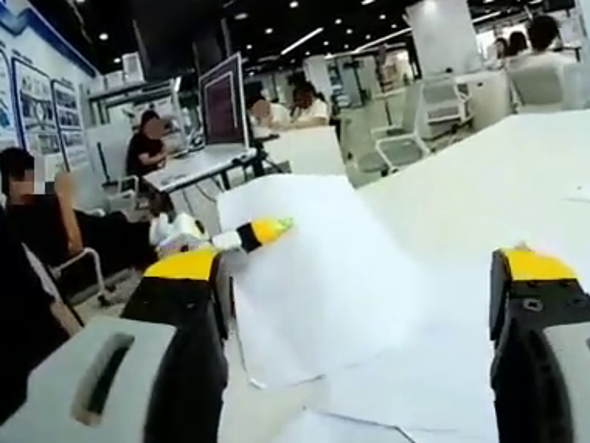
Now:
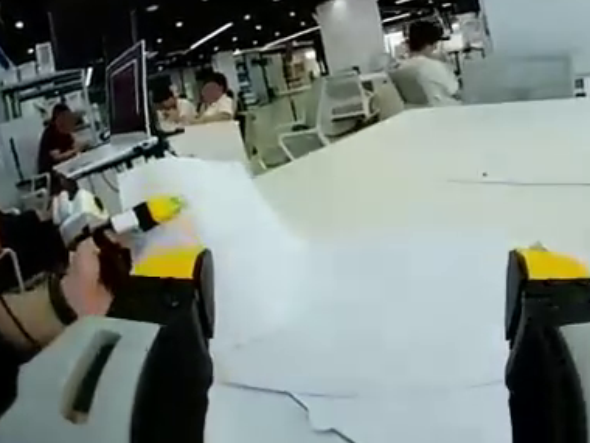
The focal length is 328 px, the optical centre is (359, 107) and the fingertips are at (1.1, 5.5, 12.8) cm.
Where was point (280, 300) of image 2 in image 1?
[393, 321]
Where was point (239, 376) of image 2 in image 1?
[345, 403]
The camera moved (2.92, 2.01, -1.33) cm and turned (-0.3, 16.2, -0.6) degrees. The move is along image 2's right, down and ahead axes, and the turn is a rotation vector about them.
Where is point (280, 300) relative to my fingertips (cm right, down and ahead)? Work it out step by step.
Match in image 1: (393, 321)
Lens distortion: too large to triangulate
Depth: about 28.0 cm
Right of the camera: about -7.9 cm
Down from the camera: about 19.3 cm
Offset = (right, down, depth) - fingertips = (-7.9, 19.3, 28.0) - (1.1, 5.5, 12.8) = (-9.0, 13.8, 15.2) cm
If I closed now, would that point be between the fingertips? no
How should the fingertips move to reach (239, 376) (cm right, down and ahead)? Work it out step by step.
Match in image 1: (345, 403)
Lens distortion: too large to triangulate
Depth: about 17.8 cm
Right of the camera: about -9.4 cm
Down from the camera: about 21.1 cm
Offset = (right, down, depth) - fingertips = (-9.4, 21.1, 17.8) - (1.1, 5.5, 12.8) = (-10.5, 15.6, 5.0) cm
If I closed now, would that point be between the fingertips? no
